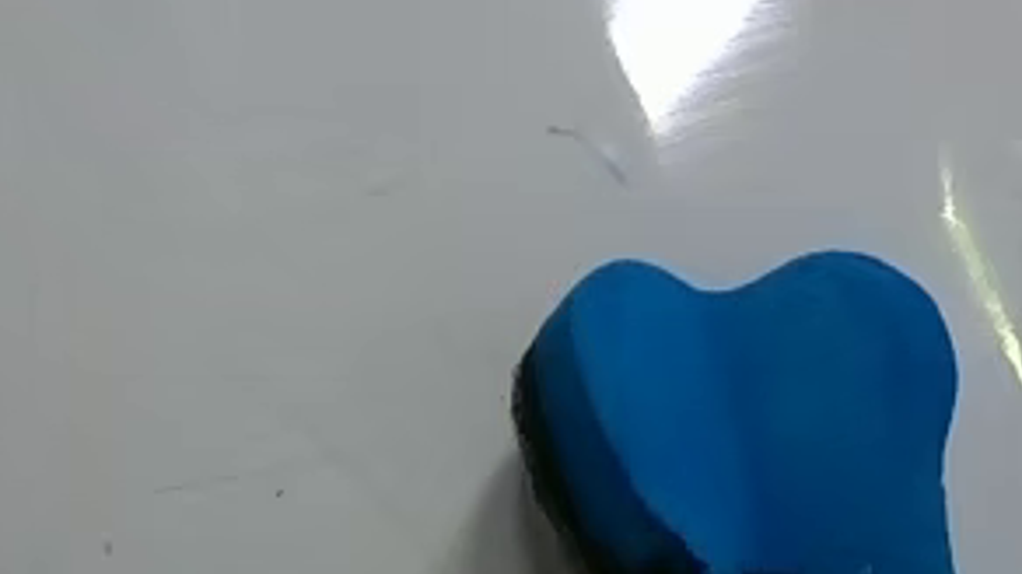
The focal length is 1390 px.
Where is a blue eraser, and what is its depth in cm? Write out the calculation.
Location: (768, 460)
Opposite edges: (562, 525), (942, 491)
Span in pixels = √((942 − 562)² + (525 − 491)²) = 382 px
Physical span ≈ 3.0 cm
Depth = focal length × physical span / span in pixels = 1390 × 3.0 / 382 = 10.9 cm
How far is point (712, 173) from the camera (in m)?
0.132
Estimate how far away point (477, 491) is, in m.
0.121
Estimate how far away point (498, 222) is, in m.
0.128
